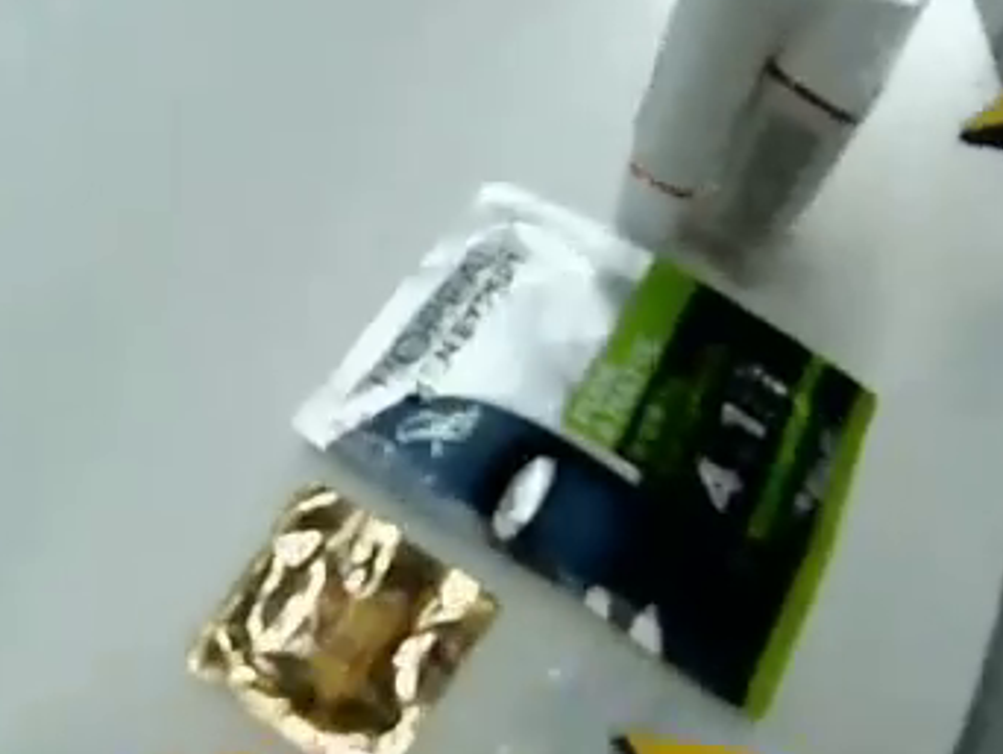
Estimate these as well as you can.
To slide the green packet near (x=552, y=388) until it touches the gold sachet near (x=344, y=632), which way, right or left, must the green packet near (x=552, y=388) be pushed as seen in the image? left
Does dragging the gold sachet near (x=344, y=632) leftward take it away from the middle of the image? yes
